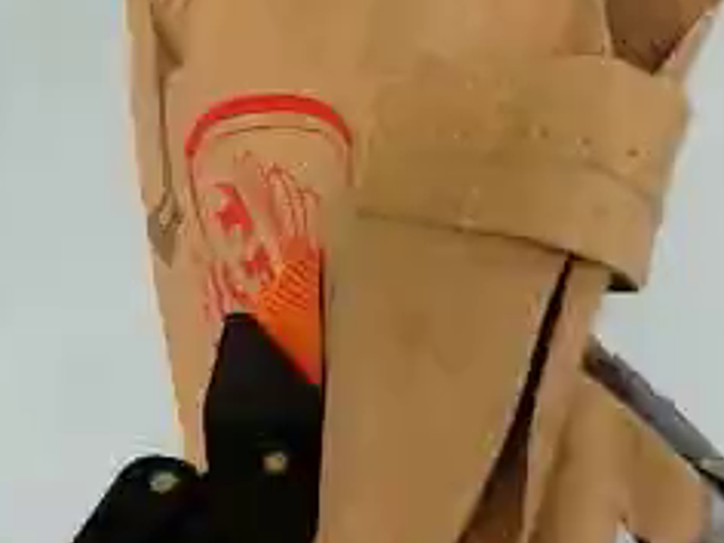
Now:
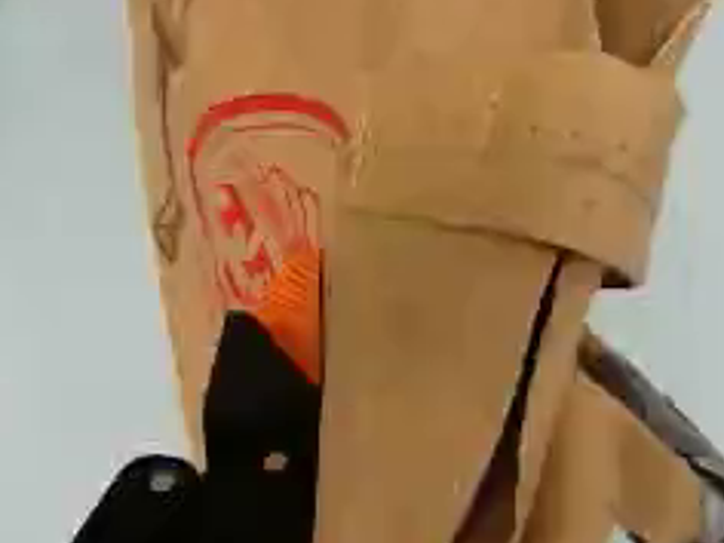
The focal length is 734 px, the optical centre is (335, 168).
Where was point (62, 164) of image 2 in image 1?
[34, 148]
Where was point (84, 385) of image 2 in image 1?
[65, 379]
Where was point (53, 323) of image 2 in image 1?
[30, 316]
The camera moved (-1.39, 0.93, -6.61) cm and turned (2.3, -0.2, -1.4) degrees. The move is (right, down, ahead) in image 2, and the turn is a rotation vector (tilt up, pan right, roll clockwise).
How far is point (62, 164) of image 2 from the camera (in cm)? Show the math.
In image 1: (34, 148)
Lens distortion: small
With the camera's turn undone = (34, 148) rotated by (-2.3, 0.2, 1.4) degrees = (37, 170)
Shift in x = 37 - 62 = -25 px
Pixels from centre = 37 - 335 = -298 px
Depth = (focal length * move right - pixels from centre * move ahead) / shift = (734 * (-1.39) - (-298) * (-6.61)) / (-25) = (-1020.26 - 1969.78) / (-25) = -2990.04 / (-25) = 119.6 cm
